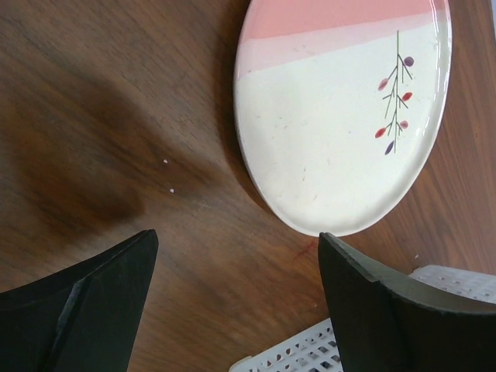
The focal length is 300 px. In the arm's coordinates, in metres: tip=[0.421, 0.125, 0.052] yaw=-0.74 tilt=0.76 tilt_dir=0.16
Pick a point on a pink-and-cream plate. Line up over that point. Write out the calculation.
Pink-and-cream plate: pixel (342, 79)
Where the gripper would land: (204, 213)
Gap right in the image ≈ 0.097 m
Gap up in the image ≈ 0.081 m
Image right, in the arm's axes = (cos(yaw), sin(yaw)) = (cos(-0.74), sin(-0.74)) = (0.738, -0.674)
Image up, in the arm's axes = (-sin(yaw), cos(yaw)) = (0.674, 0.738)
Move = gap right × image right + gap up × image up = 0.097 × (0.738, -0.674) + 0.081 × (0.674, 0.738) = (0.126, -0.006) m
New position = tip + move = (0.421, 0.125) + (0.126, -0.006) = (0.547, 0.119) m
Length of the move = √(0.126² + (-0.006)²) = 0.126 m
Lined up to begin with (within 0.02 m)? 0.126 ≥ 0.02, so no
